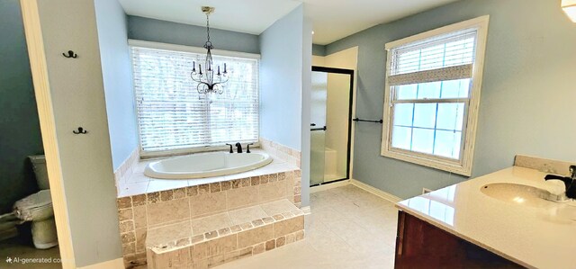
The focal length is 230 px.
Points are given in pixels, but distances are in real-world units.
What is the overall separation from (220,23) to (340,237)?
2.80 m

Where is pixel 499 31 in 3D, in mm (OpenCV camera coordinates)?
(1791, -878, 1912)

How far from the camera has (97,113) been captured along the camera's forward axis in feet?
5.32

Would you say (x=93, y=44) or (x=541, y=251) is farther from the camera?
(x=93, y=44)

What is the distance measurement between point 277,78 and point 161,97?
147cm

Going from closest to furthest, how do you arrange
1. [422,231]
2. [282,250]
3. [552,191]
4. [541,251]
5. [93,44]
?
[541,251], [422,231], [552,191], [93,44], [282,250]

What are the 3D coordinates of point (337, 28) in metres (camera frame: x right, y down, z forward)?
(0.67, -1.43, 3.04)

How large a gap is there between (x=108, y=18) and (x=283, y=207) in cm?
222

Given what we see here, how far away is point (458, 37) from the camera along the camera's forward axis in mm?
2164

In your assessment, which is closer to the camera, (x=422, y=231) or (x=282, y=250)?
(x=422, y=231)

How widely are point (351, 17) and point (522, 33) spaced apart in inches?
59.9

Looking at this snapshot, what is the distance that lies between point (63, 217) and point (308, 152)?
2101 mm

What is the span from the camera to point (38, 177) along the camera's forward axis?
2.23 metres

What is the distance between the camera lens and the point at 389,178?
297cm

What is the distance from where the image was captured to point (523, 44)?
179cm

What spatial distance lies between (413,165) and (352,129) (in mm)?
1054

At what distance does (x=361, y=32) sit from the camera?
3195 millimetres

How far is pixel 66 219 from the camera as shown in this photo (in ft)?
5.23

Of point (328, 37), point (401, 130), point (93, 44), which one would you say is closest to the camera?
point (93, 44)

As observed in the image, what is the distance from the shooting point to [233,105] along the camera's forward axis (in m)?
3.26

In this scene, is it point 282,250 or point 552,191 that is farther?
point 282,250

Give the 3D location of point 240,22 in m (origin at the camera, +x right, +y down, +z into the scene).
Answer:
(-0.58, -1.37, 2.77)

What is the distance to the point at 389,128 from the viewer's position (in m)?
2.92
